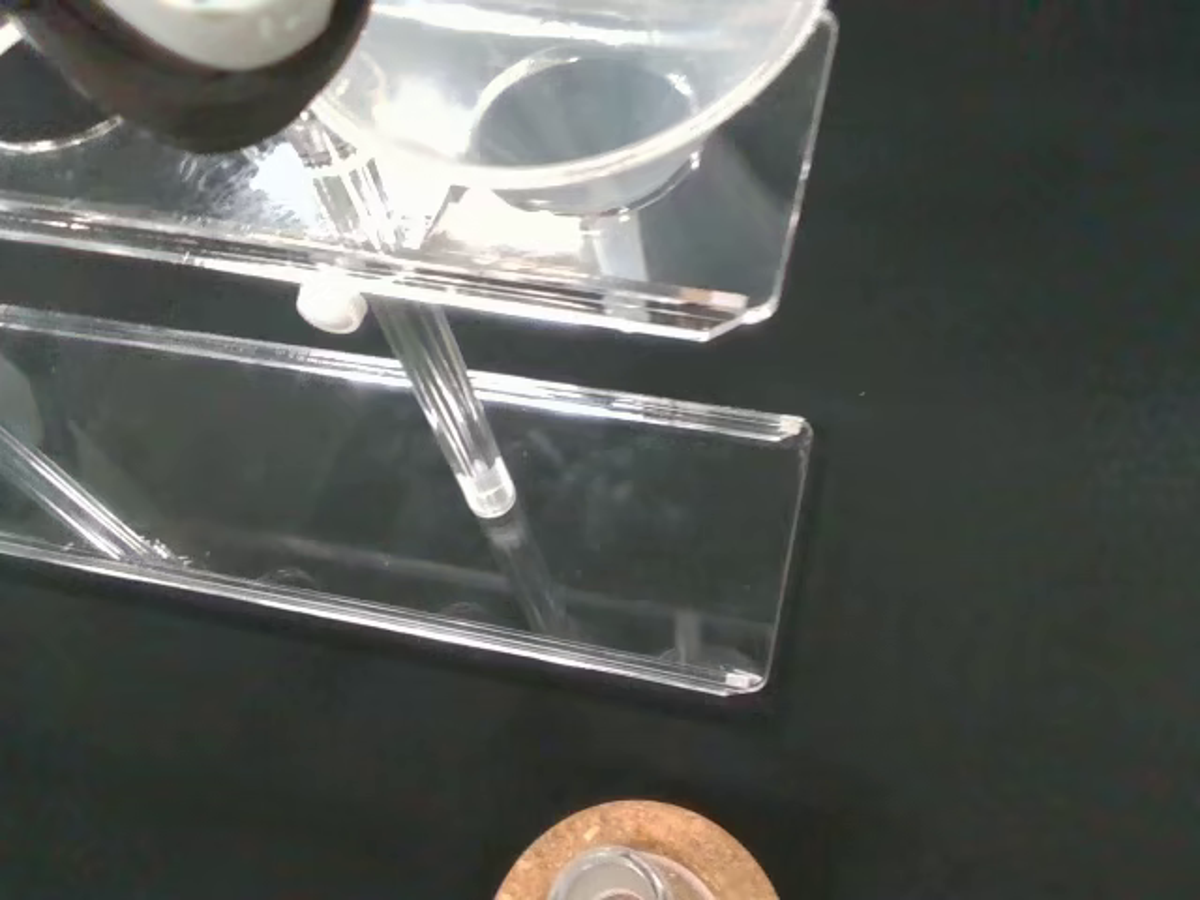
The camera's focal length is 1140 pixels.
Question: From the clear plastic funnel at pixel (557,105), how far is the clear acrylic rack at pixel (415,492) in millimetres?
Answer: 196 mm

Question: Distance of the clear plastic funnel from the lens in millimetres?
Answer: 218 mm

